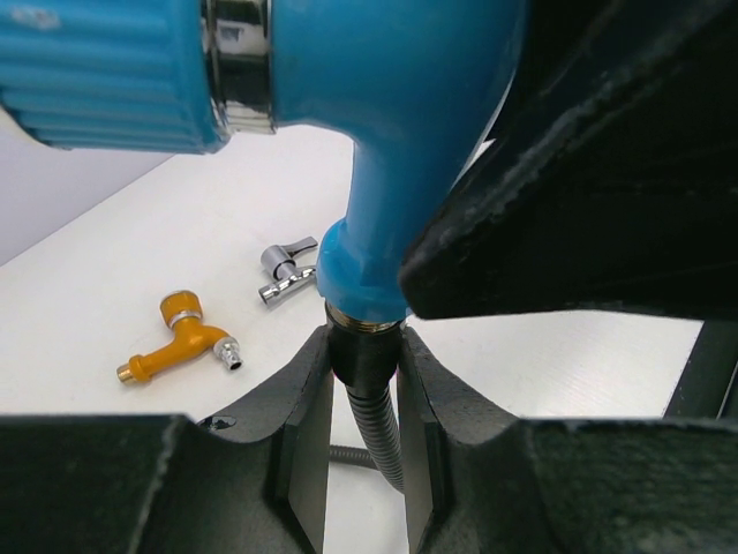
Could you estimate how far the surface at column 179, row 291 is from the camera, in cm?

46.1

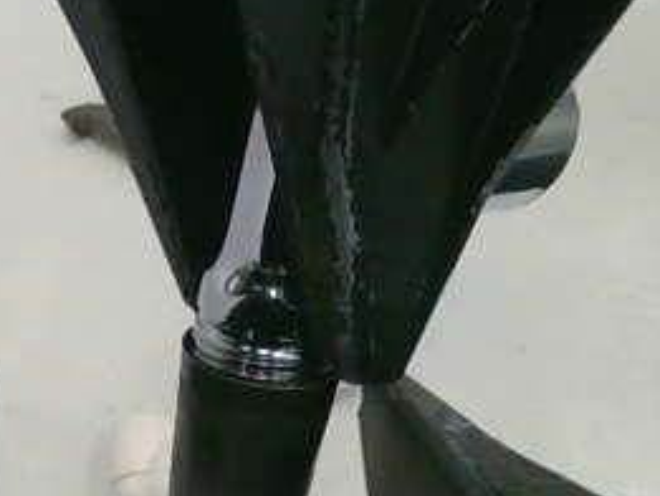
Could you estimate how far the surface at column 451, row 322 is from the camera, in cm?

48.2

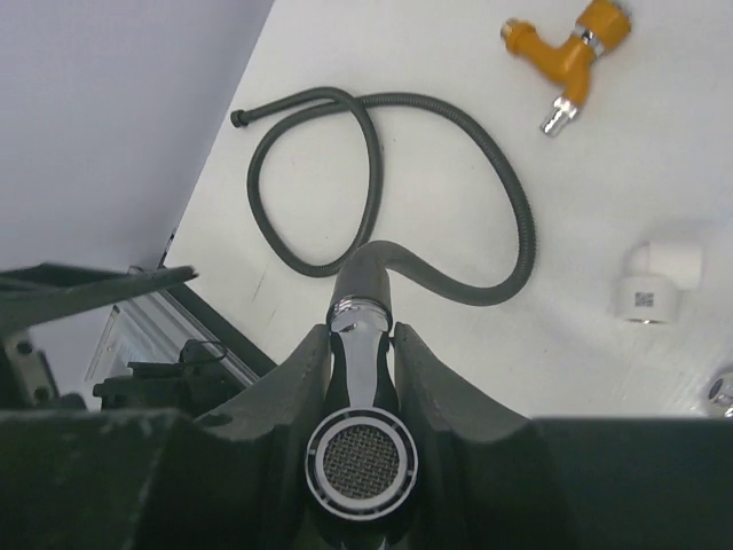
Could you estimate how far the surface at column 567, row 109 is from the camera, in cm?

36.3

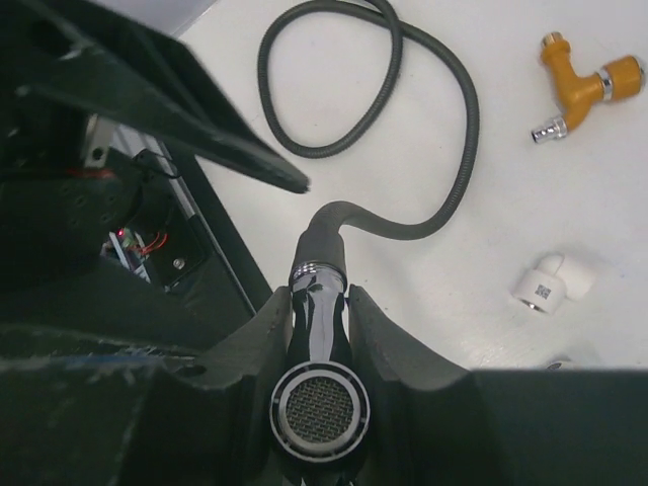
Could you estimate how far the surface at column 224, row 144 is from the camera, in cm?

12.1

